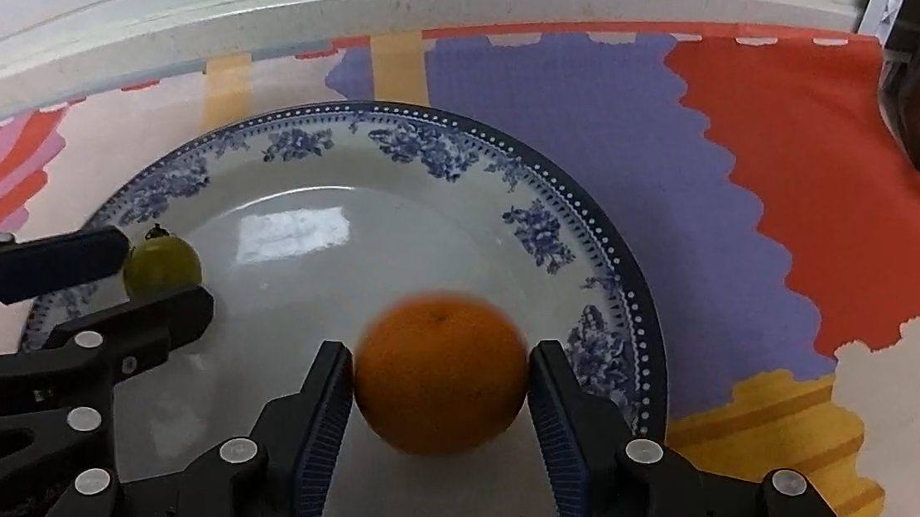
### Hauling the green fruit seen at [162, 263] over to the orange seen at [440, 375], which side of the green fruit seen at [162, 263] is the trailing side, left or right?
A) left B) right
A

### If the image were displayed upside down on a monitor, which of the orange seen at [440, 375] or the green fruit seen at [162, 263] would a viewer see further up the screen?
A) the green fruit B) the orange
B

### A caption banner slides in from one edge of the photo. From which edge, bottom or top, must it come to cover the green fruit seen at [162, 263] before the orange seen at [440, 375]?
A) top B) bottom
A

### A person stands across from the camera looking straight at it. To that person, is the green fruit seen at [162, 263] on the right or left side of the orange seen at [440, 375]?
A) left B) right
B

